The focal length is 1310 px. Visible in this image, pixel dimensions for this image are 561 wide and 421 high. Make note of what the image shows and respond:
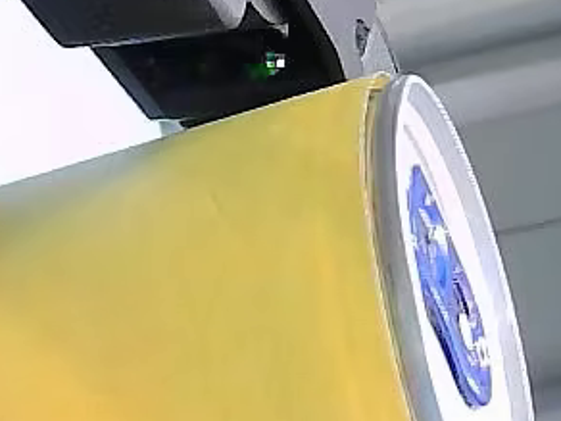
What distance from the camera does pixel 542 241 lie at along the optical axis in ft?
7.949

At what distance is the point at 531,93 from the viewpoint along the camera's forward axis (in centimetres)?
158.5

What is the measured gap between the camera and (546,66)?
158.1 centimetres

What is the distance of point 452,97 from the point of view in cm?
160.8

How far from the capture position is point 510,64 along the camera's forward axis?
2359mm

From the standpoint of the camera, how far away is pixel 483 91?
1597 millimetres
